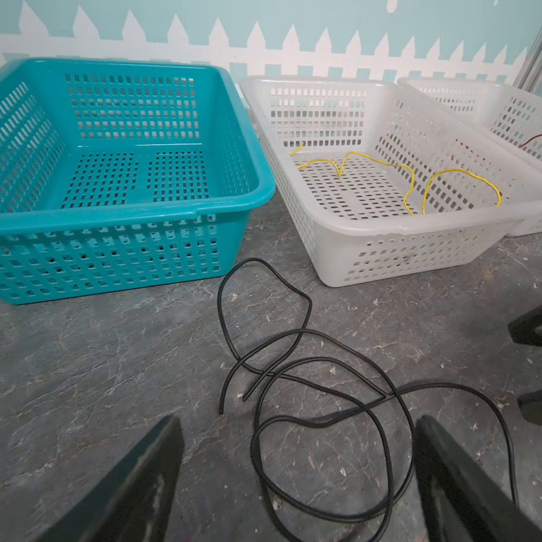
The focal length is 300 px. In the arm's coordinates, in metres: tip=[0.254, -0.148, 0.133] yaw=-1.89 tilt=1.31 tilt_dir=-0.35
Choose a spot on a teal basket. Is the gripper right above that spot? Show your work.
Teal basket: pixel (86, 179)
Spot straight below the gripper: (270, 525)
Gap right in the picture ≈ -0.257 m
Gap up in the picture ≈ 0.329 m
Picture right, in the arm's axes = (cos(yaw), sin(yaw)) = (cos(-1.89), sin(-1.89)) = (-0.314, -0.949)
Picture up, in the arm's axes = (-sin(yaw), cos(yaw)) = (0.949, -0.314)
Move = gap right × picture right + gap up × picture up = -0.257 × (-0.314, -0.949) + 0.329 × (0.949, -0.314) = (0.393, 0.141) m
New position = tip + move = (0.254, -0.148) + (0.393, 0.141) = (0.647, -0.007) m
Length of the move = √(0.393² + 0.141²) = 0.418 m
Lined up (within 0.02 m)? 0.418 ≥ 0.02, so no
